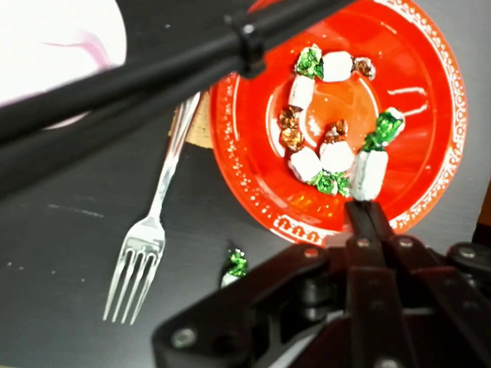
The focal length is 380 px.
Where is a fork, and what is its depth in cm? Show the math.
Position in the image: (144, 235)
Edge pixels: (114, 322), (198, 102)
Apparent size = √((198 - 114)² + (322 - 102)²) = 235 px
Real size ≈ 16.6 cm
Depth = focal length × real size / apparent size = 380 × 16.6 / 235 = 26.8 cm
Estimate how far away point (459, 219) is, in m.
0.338
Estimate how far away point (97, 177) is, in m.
0.250
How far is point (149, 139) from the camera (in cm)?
25.5
